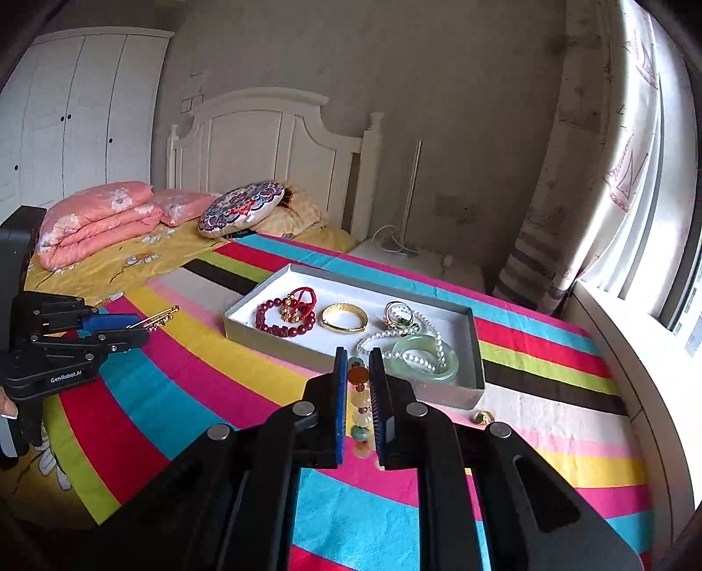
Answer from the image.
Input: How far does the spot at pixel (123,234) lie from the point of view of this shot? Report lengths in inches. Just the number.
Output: 34.6
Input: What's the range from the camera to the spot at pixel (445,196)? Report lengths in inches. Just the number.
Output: 41.0
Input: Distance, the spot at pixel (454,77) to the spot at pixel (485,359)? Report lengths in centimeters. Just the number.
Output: 111.1
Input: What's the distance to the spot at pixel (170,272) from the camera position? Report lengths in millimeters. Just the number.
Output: 408
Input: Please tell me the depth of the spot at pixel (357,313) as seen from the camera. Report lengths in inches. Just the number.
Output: 14.7
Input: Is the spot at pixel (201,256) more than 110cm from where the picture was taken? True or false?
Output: false
